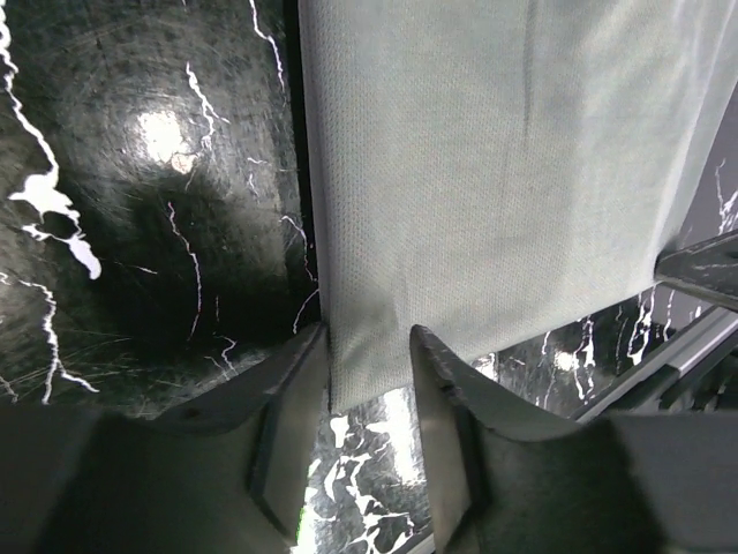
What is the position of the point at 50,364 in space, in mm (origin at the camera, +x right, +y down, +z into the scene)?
(-80, 21, 111)

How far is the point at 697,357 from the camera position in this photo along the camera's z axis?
37.3 centimetres

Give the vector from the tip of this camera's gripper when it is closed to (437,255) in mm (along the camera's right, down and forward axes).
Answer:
(26, -28, 12)

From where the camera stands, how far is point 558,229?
18.7 cm

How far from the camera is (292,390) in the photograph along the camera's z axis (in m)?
0.095

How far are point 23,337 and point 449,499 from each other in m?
0.104

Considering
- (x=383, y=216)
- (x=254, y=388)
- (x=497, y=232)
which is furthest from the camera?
(x=497, y=232)

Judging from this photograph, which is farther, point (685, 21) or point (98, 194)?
point (685, 21)

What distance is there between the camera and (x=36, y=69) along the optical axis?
94 mm

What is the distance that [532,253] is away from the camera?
0.183 meters

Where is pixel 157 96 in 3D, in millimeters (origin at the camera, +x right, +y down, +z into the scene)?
(-51, -44, 107)

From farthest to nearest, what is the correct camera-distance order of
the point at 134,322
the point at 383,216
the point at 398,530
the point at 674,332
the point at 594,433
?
the point at 674,332
the point at 398,530
the point at 383,216
the point at 134,322
the point at 594,433

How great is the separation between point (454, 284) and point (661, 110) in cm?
12.8

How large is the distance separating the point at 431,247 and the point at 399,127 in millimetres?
43

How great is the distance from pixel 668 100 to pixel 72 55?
8.80 inches

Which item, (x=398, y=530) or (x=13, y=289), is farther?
(x=398, y=530)

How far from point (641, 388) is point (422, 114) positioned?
12.24 inches

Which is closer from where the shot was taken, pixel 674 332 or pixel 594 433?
pixel 594 433

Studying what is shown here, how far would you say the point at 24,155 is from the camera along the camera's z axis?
0.097 metres

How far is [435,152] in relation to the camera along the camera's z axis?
149 millimetres

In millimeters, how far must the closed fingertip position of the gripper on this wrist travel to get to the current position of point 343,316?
11

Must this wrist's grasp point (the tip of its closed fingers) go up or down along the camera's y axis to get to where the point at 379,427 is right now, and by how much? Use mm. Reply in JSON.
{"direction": "down", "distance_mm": 41}

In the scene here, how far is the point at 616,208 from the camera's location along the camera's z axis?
20.3 centimetres

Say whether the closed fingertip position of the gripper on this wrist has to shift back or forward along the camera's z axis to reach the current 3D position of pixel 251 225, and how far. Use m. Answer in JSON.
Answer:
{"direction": "back", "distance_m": 0.020}

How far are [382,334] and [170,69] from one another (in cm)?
10.0

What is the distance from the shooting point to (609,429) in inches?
1.47

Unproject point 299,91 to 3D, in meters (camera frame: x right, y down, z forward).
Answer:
(-0.020, -0.053, 0.125)
